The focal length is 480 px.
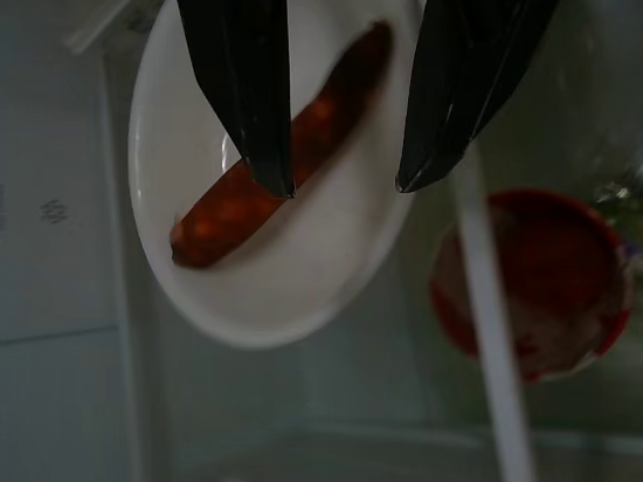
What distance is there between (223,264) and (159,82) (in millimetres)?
82

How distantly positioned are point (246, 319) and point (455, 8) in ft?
0.445

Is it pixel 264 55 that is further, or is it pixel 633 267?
pixel 633 267

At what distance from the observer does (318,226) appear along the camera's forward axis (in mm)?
188

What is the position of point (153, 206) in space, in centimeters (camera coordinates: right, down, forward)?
(-7.7, -1.6, 21.4)

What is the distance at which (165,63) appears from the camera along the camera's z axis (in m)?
0.193

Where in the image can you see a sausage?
(223,206)

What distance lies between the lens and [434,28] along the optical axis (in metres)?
0.077

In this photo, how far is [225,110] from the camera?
0.077 meters

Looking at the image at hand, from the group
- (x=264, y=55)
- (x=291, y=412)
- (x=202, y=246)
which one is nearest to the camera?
(x=264, y=55)

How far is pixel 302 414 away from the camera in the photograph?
40.0cm

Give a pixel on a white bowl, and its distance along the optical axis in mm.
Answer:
(271,270), 194 mm

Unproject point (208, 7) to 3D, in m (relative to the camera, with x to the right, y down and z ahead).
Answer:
(-0.015, -0.031, 0.062)

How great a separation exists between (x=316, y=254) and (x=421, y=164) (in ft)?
0.329

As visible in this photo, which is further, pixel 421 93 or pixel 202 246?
pixel 202 246

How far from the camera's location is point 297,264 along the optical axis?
190 millimetres

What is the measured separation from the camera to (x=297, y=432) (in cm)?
38.3

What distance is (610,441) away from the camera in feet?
0.812
